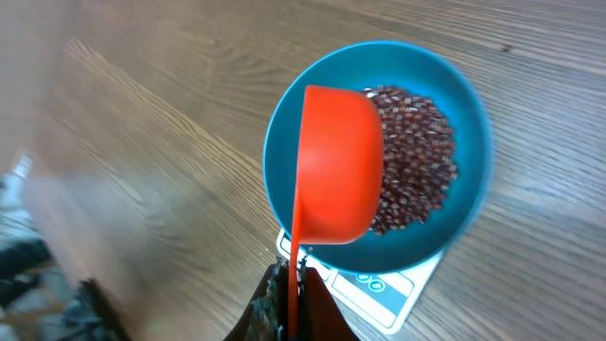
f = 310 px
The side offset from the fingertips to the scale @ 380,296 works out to 7.4 centimetres to the right.
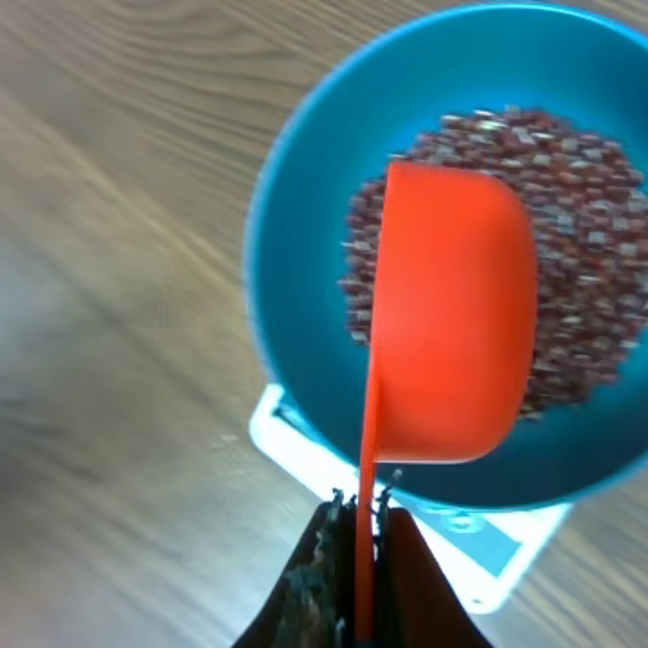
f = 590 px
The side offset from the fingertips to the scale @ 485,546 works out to 4.8 centimetres to the right.
